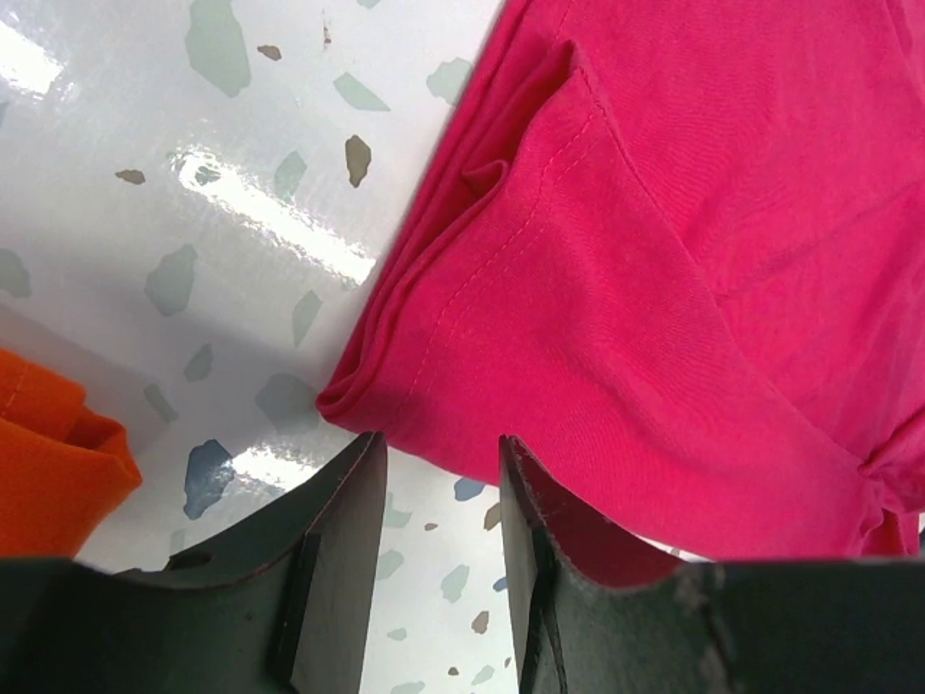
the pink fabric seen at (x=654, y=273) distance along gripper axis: 2.7 inches.
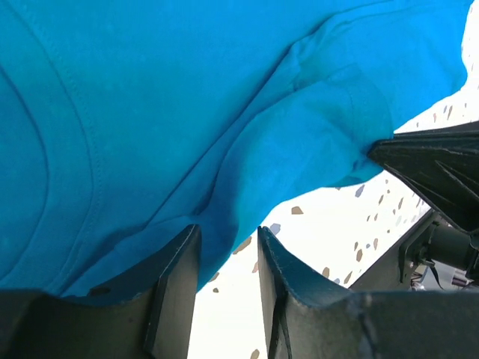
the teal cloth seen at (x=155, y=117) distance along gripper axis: 1.8 inches.
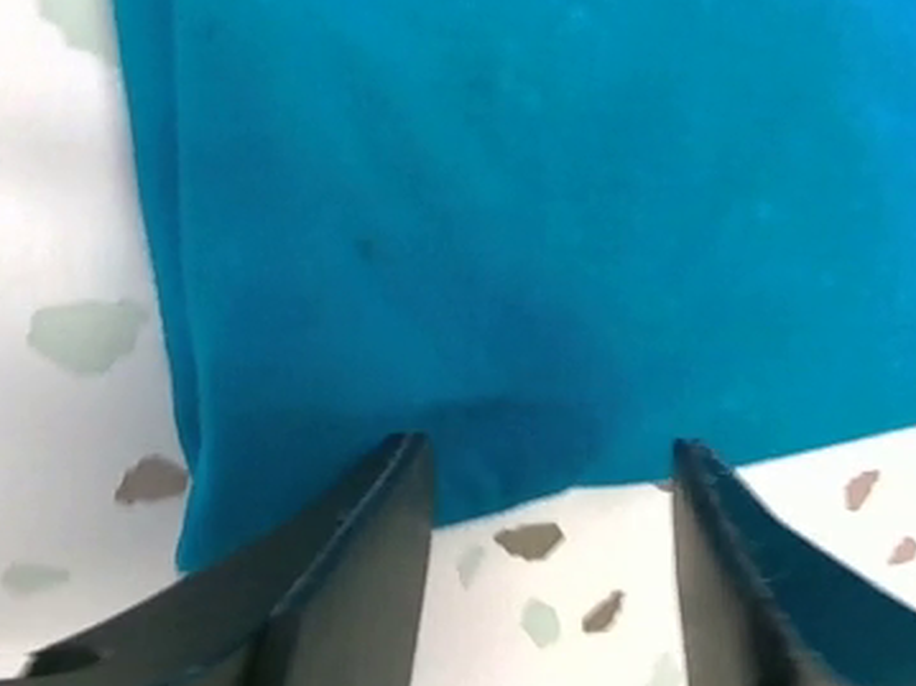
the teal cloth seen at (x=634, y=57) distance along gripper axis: 2.3 inches.
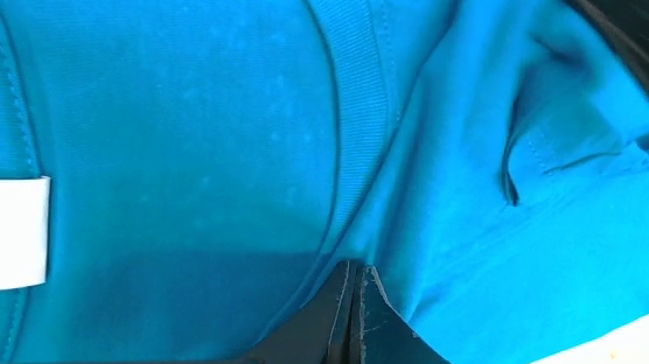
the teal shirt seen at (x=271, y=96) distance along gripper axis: 0.9 inches.
